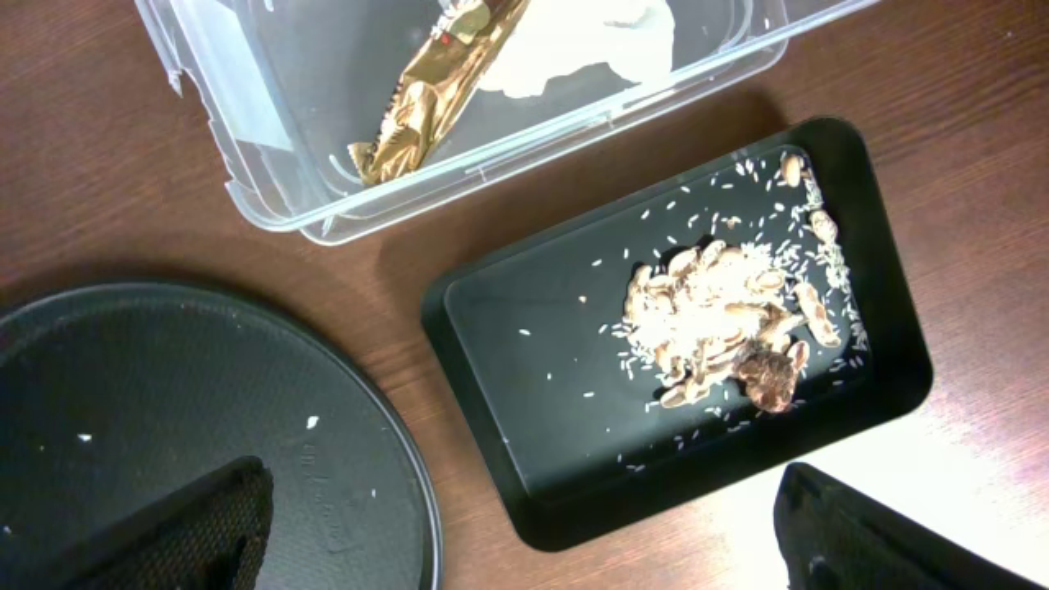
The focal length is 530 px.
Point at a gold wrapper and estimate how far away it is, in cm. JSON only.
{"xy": [456, 54], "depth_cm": 27.8}
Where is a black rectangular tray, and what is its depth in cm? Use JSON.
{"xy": [566, 441], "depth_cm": 35.5}
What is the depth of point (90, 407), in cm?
34.7
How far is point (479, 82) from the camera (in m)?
0.307
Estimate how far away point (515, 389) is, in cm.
35.1
